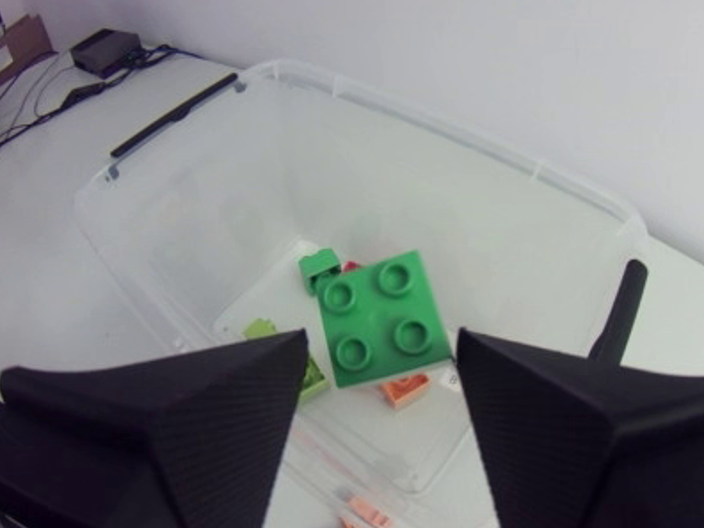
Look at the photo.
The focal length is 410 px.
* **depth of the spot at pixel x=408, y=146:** 9.5 inches
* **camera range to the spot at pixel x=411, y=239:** 11.5 inches
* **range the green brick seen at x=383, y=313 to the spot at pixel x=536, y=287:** 6.7 inches
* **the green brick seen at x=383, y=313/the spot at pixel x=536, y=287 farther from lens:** the spot at pixel x=536, y=287
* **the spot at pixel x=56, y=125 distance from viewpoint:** 24.1 inches
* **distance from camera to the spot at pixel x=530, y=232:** 8.6 inches
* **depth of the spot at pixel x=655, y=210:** 14.4 inches
